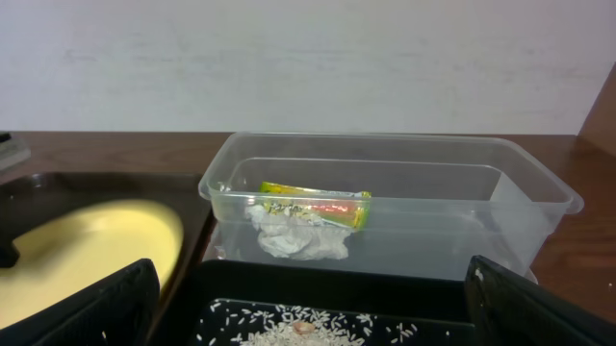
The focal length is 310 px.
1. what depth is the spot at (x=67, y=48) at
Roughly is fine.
540 mm from the camera.
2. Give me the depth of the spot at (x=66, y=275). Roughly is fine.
Somewhere near 300 mm.
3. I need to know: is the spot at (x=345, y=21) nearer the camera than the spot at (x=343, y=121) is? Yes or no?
yes
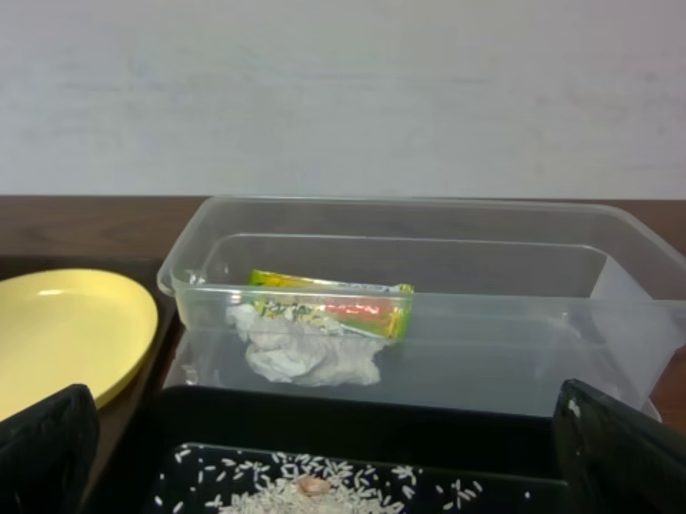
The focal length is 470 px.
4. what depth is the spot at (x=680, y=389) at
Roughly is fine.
346 mm from the camera.
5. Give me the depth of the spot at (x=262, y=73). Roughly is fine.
Somewhere near 534 mm.
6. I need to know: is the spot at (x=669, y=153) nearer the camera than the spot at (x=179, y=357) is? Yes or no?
no
